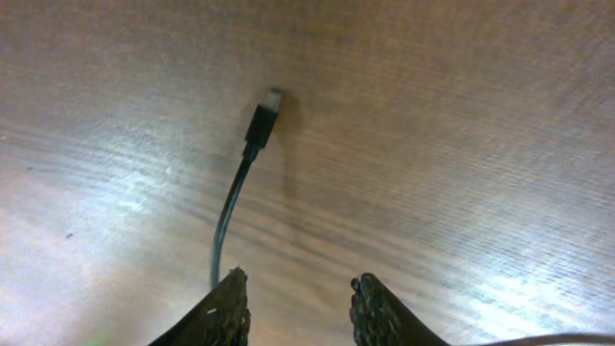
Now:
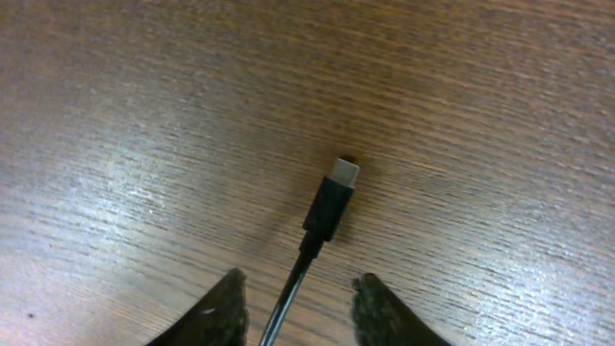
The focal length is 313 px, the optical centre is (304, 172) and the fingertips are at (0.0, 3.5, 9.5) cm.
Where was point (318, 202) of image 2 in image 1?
[253, 124]
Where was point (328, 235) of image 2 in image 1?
[261, 146]
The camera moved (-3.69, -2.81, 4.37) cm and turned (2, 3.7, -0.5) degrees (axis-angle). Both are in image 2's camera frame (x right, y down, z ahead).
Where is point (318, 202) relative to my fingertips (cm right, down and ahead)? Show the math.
In image 1: (253, 124)
Lens distortion: small
Without the rotation = (253, 124) rotated by (-2, -3.7, 0.5) degrees = (233, 134)
Shift in x = 233 − 318 = -85 px
Pixels from centre = 233 − 304 = -71 px
Depth = (focal length × move right − pixels from centre × move ahead) ÷ shift = (313 × (-3.69) − (-71) × 4.37) ÷ (-85) = (-1154.97 − (-310.27)) ÷ (-85) = -844.7 ÷ (-85) = 9.9 cm
Right of the camera = (x − centre x) × depth ÷ focal length = (318 − 304) × 9.9 ÷ 313 = 0.4 cm
Down from the camera = (y − centre y) × depth ÷ focal length = (202 − 172) × 9.9 ÷ 313 = 0.9 cm
Offset = (right, down, depth) − fingertips = (0.4, 0.9, 9.9) − (0.0, 3.5, 9.5) = (0.4, -2.6, 0.4) cm
Is that point where the fingertips would close? no
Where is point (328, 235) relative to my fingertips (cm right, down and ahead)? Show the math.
In image 1: (261, 146)
Lens distortion: small
Without the rotation = (261, 146) rotated by (-2, -3.7, 0.5) degrees = (240, 156)
Shift in x = 240 − 328 = -88 px
Pixels from centre = 240 − 304 = -64 px
Depth = (focal length × move right − pixels from centre × move ahead) ÷ shift = (313 × (-3.69) − (-64) × 4.37) ÷ (-88) = (-1154.97 − (-279.68)) ÷ (-88) = -875.29 ÷ (-88) = 9.9 cm
Right of the camera = (x − centre x) × depth ÷ focal length = (328 − 304) × 9.9 ÷ 313 = 0.8 cm
Down from the camera = (y − centre y) × depth ÷ focal length = (235 − 172) × 9.9 ÷ 313 = 2.0 cm
Offset = (right, down, depth) − fingertips = (0.8, 2.0, 9.9) − (0.0, 3.5, 9.5) = (0.8, -1.5, 0.4) cm
Is that point where the fingertips would close? maybe
